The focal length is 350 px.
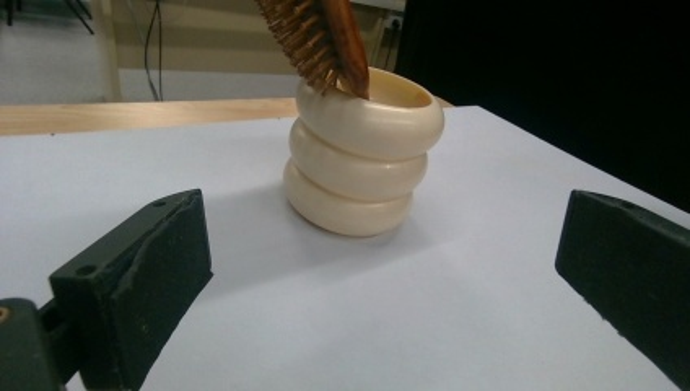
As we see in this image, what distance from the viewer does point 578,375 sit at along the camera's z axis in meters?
0.21

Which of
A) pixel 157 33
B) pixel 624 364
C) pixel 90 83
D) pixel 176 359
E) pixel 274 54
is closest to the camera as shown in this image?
pixel 176 359

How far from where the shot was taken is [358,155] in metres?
0.22

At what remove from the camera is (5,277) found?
0.572 feet

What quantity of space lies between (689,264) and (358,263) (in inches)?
7.33

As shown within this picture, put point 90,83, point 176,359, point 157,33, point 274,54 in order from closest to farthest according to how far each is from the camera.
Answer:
1. point 176,359
2. point 157,33
3. point 274,54
4. point 90,83

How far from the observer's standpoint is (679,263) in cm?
6.7

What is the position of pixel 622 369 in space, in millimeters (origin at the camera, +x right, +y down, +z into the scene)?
(172, 107, 217)

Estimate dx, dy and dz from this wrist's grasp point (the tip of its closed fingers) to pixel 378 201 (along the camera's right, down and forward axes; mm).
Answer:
(13, 2, 135)

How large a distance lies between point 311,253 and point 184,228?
162 millimetres

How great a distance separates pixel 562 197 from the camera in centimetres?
39.7

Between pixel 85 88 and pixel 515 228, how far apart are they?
7.162 ft

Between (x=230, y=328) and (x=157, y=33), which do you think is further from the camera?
(x=157, y=33)

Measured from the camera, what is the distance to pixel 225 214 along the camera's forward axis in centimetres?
24.9

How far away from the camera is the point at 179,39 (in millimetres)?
1297

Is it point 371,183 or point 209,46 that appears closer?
point 371,183

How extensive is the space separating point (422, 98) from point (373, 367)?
181mm

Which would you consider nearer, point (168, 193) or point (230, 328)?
point (230, 328)

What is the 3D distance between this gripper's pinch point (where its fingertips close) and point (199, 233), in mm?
53

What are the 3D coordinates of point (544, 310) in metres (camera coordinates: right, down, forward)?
(0.139, 0.080, 0.244)

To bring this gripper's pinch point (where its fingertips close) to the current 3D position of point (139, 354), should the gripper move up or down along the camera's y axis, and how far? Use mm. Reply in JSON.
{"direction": "down", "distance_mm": 26}

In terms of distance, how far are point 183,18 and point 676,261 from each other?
1513mm

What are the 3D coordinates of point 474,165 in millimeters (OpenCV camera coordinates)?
(152, -36, 415)

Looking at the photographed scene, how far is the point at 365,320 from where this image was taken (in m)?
0.20

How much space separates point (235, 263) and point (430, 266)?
0.13 metres

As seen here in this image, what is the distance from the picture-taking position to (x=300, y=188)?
9.92 inches

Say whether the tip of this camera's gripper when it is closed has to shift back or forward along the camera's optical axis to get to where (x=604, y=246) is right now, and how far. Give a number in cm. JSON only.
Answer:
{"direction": "back", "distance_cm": 3.1}
